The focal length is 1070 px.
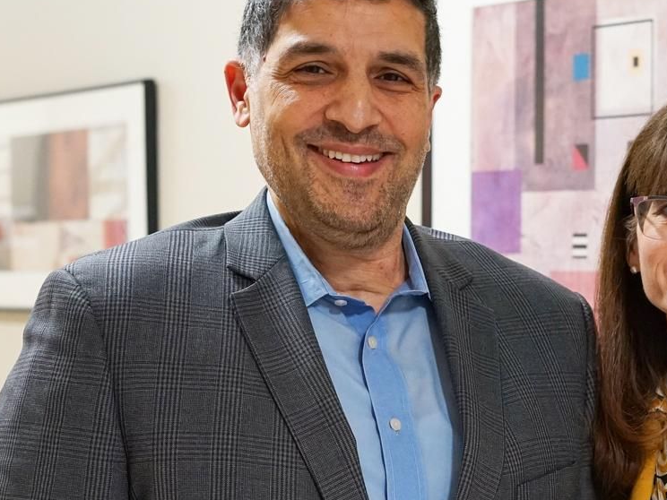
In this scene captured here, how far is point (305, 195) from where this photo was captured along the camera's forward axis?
1442 millimetres

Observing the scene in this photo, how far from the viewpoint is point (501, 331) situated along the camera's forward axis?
1.56 m

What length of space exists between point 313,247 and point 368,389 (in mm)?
221

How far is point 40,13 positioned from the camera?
9.58 ft

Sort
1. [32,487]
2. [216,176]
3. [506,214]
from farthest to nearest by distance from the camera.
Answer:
[216,176], [506,214], [32,487]

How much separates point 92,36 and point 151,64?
0.75 feet

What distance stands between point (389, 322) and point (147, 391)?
362mm

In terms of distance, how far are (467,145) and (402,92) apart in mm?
731

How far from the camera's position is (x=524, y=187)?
2.11 meters

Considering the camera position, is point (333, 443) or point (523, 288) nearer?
point (333, 443)

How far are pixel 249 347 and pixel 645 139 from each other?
2.03ft

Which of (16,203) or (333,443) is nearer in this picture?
(333,443)

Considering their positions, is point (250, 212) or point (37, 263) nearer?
point (250, 212)

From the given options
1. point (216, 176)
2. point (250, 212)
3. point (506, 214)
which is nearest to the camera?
point (250, 212)

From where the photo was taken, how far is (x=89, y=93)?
9.02ft

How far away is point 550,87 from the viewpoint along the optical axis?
6.76 ft

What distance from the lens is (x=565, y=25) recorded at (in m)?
2.04

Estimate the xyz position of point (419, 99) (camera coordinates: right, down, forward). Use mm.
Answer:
(119, -208, 1488)

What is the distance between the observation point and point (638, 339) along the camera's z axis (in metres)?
1.58

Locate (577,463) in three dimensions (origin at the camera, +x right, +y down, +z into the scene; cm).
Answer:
(35, 31, 153)

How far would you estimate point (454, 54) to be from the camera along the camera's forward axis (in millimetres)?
2191

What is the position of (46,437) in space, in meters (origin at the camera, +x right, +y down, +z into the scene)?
(-0.34, 0.22, 1.29)

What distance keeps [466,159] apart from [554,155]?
196 mm
